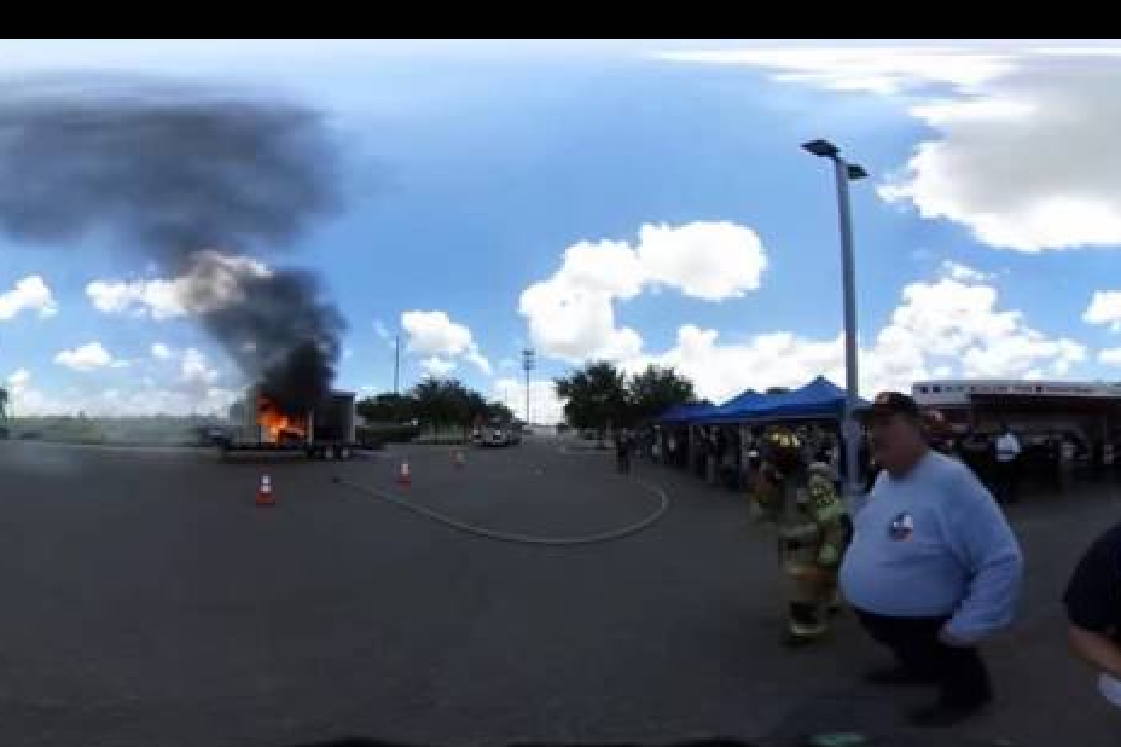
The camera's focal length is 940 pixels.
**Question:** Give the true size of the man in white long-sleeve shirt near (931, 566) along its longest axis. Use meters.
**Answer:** 1.75 metres

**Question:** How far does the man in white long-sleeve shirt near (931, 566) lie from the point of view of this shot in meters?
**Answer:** 4.97 metres

